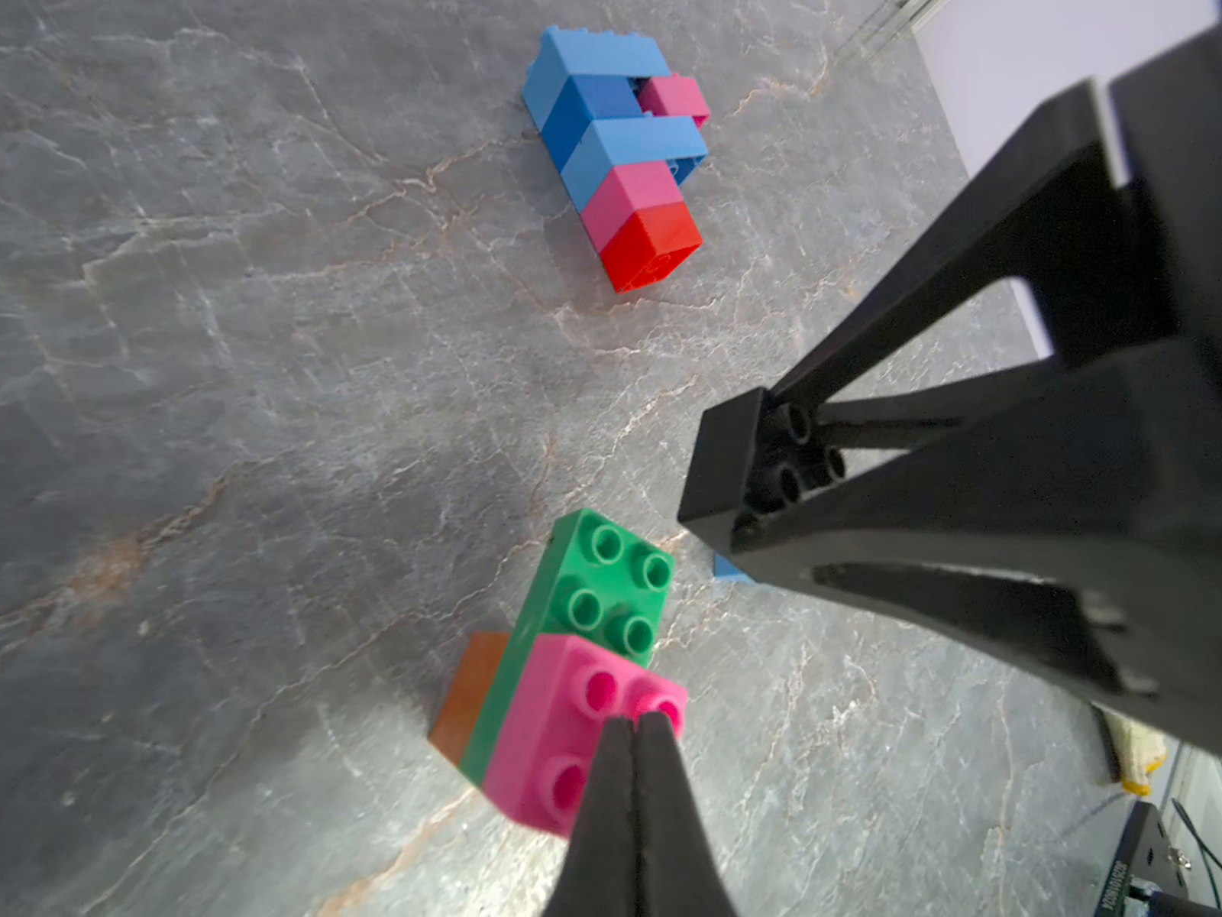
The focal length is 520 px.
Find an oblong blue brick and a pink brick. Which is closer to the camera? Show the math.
Oblong blue brick: pixel (624, 141), depth ≈ 21.6 cm
Pink brick: pixel (583, 685), depth ≈ 10.0 cm
Depths: 10.0 < 21.6
Closer: pink brick
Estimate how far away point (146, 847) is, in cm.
11.9
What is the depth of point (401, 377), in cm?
17.6
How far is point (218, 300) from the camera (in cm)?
15.3
